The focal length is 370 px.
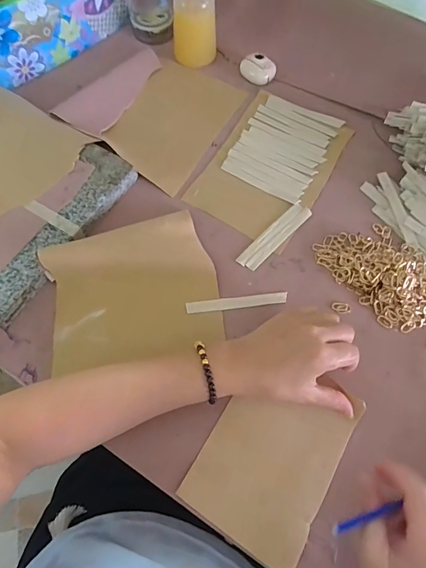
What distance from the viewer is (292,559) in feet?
1.070

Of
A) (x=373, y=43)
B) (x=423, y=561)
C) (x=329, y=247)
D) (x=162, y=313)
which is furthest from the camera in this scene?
(x=373, y=43)

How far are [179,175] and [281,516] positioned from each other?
0.405 meters

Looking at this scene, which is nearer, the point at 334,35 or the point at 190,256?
the point at 190,256

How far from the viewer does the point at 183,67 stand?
57.4cm

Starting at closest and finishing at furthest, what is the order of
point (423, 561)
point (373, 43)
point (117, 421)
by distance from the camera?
point (423, 561) → point (117, 421) → point (373, 43)

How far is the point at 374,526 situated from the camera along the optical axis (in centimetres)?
28.6

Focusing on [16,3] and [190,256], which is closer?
[190,256]

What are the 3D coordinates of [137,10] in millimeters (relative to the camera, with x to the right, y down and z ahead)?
(-118, -426, 581)

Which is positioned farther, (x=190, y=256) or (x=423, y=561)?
(x=190, y=256)

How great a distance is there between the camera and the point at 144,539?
1.128ft

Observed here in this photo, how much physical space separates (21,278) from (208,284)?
0.204 m

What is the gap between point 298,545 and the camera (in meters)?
0.331

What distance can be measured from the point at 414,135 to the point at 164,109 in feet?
1.121

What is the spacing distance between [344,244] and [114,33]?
50.7 cm

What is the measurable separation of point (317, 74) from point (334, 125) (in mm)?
124

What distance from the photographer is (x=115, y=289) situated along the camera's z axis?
419 mm

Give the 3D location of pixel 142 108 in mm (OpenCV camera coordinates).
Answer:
(-101, -252, 535)

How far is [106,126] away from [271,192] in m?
0.243

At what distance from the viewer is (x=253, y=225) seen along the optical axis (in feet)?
1.542

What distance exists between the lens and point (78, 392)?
30.8cm

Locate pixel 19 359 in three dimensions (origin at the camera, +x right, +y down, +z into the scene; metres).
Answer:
(-0.204, 0.079, 0.393)

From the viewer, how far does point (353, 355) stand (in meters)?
0.342
